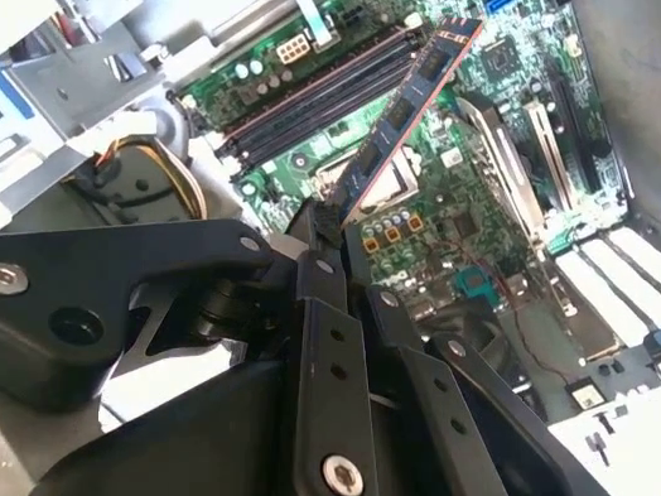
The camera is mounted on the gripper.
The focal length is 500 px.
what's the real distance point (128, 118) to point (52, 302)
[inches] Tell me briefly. The estimated distance from point (52, 302) to point (128, 118) is 10.8 inches.
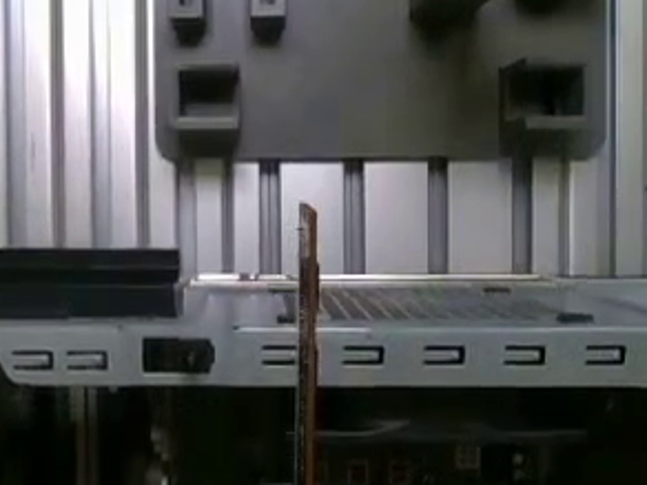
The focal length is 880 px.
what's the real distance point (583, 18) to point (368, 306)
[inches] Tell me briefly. The estimated distance from point (368, 306) to point (583, 18) is 7.8 inches.
